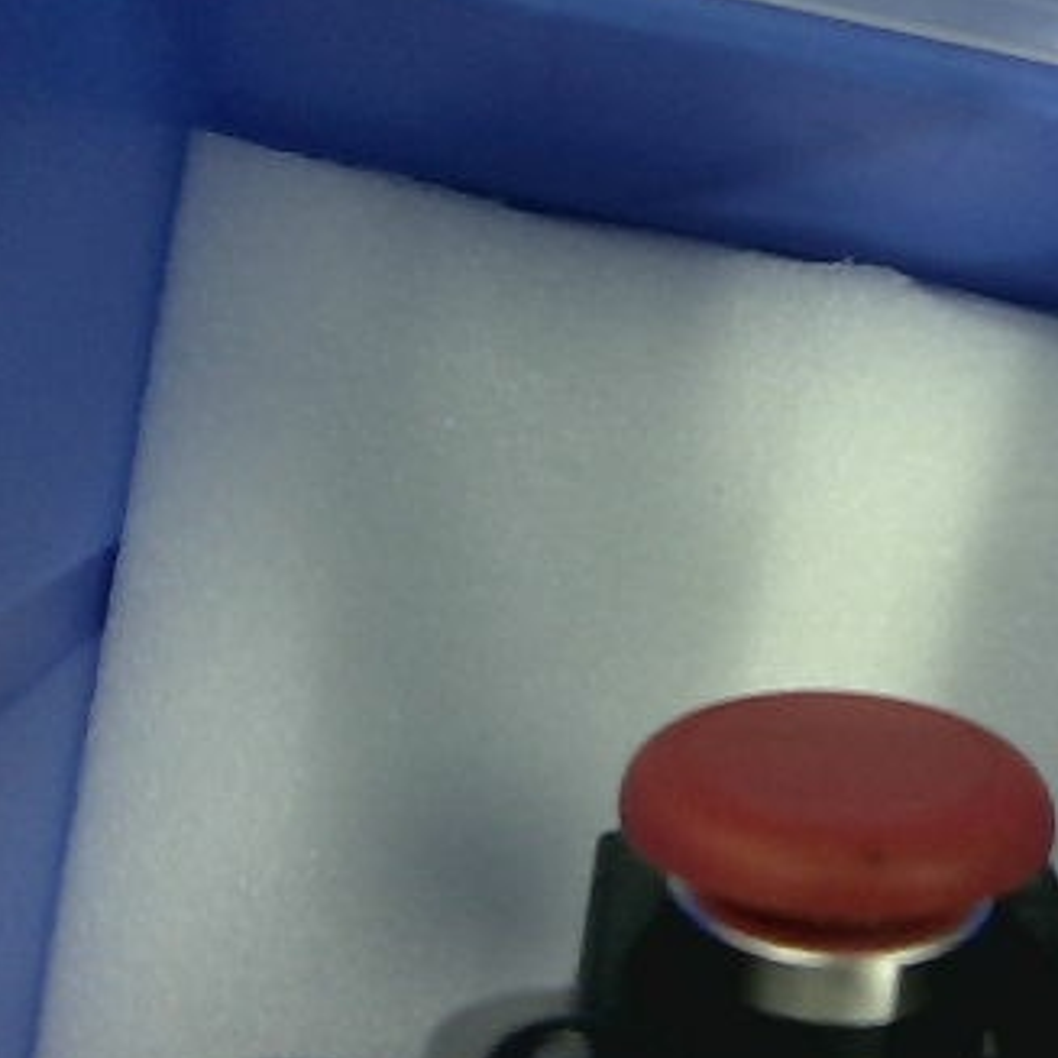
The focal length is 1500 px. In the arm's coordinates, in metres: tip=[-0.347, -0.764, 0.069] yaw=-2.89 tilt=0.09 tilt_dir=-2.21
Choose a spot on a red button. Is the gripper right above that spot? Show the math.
Red button: pixel (823, 816)
Where the gripper would land: (817, 924)
Gap right in the image ≈ -0.003 m
Gap up in the image ≈ 0.021 m
Image right, in the arm's axes = (cos(yaw), sin(yaw)) = (cos(-2.89), sin(-2.89)) = (-0.969, -0.249)
Image up, in the arm's axes = (-sin(yaw), cos(yaw)) = (0.249, -0.969)
Move = gap right × image right + gap up × image up = -0.003 × (-0.969, -0.249) + 0.021 × (0.249, -0.969) = (0.008, -0.020) m
Goal = tip + move = (-0.347, -0.764) + (0.008, -0.020) = (-0.339, -0.784) m
Length of the move = √(0.008² + (-0.020)²) = 0.022 m
Lined up (within 0.02 m)? 0.022 ≥ 0.02, so no
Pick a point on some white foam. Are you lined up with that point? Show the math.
White foam: pixel (499, 490)
Where the gripper would land: (817, 924)
Gap right in the image ≈ -0.035 m
Gap up in the image ≈ 0.043 m
Image right, in the arm's axes = (cos(yaw), sin(yaw)) = (cos(-2.89), sin(-2.89)) = (-0.969, -0.249)
Image up, in the arm's axes = (-sin(yaw), cos(yaw)) = (0.249, -0.969)
Move = gap right × image right + gap up × image up = -0.035 × (-0.969, -0.249) + 0.043 × (0.249, -0.969) = (0.045, -0.033) m
Goal = tip + move = (-0.347, -0.764) + (0.045, -0.033) = (-0.302, -0.797) m
Length of the move = √(0.045² + (-0.033)²) = 0.056 m
Lined up (within 0.02 m)? 0.056 ≥ 0.02, so no
